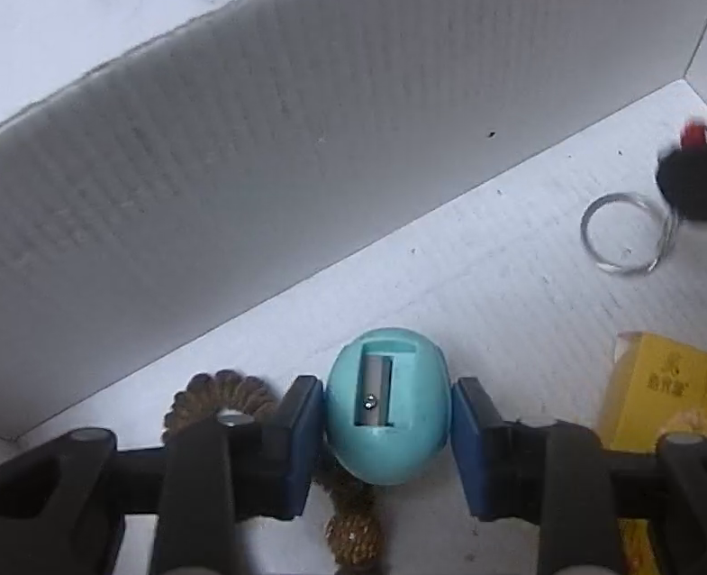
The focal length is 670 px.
The camera is separated from the point at (x=478, y=41) by one hundred fifty-three millimetres.
In the depth comparison of the point at (x=582, y=363) and the point at (x=258, y=502), the closer one is the point at (x=258, y=502).
The distance between the camera and the point at (x=207, y=400) comes out to one hundred eighty-nine millimetres.
The point at (x=285, y=263) has a depth from the camera of one hundred ninety-three millimetres.
